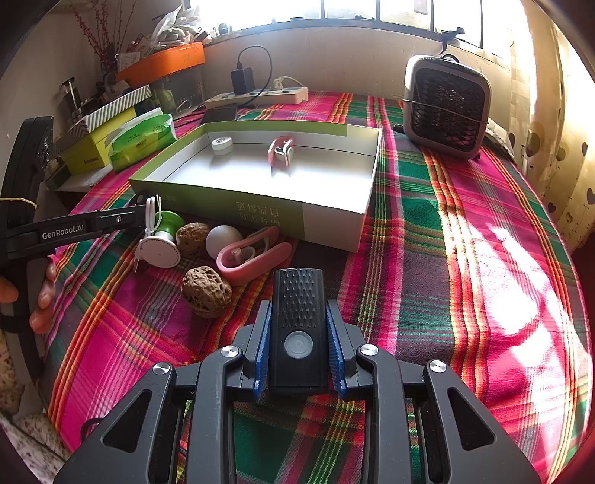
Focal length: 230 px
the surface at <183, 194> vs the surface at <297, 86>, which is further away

surface at <297, 86>

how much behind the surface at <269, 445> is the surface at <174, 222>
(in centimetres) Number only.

7.6

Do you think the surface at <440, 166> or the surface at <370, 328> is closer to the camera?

surface at <370, 328>

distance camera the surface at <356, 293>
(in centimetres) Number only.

13.5

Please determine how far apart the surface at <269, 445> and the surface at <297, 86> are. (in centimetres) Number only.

65.4

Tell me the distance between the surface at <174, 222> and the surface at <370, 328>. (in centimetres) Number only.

15.5

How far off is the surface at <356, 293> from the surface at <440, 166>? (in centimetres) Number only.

20.9

